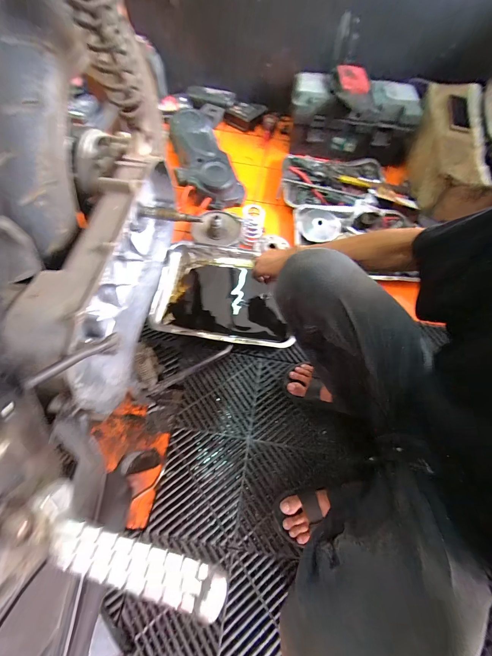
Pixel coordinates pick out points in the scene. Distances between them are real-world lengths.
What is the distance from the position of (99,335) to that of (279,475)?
0.48 m

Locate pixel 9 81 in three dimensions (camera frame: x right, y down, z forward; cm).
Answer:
(-25.8, -26.9, 30.1)

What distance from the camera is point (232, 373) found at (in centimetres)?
71.2

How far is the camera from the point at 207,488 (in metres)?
0.59

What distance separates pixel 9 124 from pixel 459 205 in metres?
1.05

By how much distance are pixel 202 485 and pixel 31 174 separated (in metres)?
0.61

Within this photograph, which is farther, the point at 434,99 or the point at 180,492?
the point at 434,99

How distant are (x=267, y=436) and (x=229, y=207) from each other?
2.373ft

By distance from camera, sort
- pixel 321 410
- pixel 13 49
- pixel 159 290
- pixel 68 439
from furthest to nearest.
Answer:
pixel 159 290
pixel 321 410
pixel 13 49
pixel 68 439

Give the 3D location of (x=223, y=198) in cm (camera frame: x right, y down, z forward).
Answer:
(-7.6, -43.2, 92.1)

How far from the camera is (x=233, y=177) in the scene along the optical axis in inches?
36.09

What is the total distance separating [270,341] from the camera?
69.8 centimetres

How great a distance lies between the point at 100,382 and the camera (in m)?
0.46

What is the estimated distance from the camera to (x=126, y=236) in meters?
0.50

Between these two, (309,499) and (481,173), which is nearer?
(309,499)

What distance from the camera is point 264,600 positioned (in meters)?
0.52

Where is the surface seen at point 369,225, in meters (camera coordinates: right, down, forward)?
(0.399, -0.332, 0.889)

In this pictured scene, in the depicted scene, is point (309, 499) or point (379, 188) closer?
point (309, 499)

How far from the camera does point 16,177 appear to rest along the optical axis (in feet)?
1.07

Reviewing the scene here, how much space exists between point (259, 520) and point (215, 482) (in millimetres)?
116

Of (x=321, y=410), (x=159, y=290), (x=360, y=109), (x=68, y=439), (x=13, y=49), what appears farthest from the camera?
(x=360, y=109)

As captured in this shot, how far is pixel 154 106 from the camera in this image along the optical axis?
103.8cm

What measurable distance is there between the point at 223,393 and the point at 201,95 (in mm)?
1212
